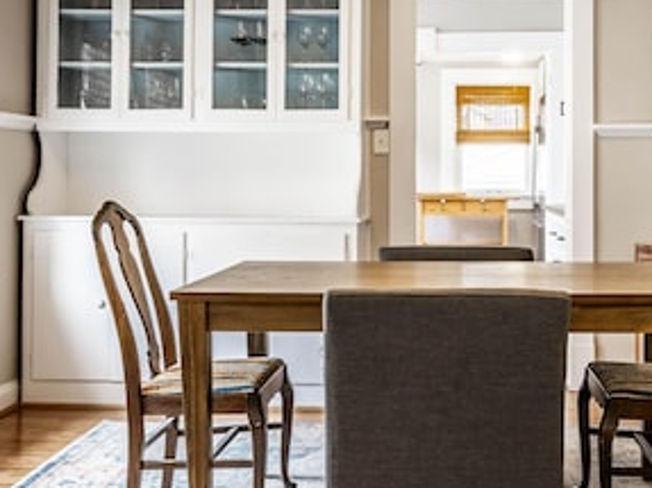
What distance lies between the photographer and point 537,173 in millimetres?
8109

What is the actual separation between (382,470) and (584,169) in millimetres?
2759

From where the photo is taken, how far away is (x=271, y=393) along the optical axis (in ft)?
9.14

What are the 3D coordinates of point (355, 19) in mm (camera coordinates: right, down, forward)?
(133, -1003, 4237)

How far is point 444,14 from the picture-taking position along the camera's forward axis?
281 inches

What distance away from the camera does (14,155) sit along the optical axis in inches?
172

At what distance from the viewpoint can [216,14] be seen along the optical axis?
436 centimetres

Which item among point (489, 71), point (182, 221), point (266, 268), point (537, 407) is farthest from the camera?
point (489, 71)

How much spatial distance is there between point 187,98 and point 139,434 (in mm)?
2027

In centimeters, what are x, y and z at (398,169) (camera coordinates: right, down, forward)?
(35, -36, 458)

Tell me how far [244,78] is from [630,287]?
2407 millimetres

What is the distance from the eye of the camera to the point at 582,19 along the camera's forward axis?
443cm

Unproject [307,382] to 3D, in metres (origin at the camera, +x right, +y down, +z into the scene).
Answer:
(-0.07, 0.61, 4.33)

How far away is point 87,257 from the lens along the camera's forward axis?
4353mm

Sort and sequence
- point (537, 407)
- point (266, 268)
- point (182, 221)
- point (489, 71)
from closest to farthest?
point (537, 407) < point (266, 268) < point (182, 221) < point (489, 71)

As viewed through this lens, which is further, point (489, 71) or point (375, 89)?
point (489, 71)

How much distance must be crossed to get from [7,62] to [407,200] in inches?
73.4

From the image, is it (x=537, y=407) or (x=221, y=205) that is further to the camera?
(x=221, y=205)

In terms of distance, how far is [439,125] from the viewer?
27.9 feet

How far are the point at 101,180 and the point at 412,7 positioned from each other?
169 centimetres

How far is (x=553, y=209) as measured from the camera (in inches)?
214

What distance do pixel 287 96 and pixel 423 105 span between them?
435cm

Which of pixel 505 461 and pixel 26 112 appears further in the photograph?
pixel 26 112
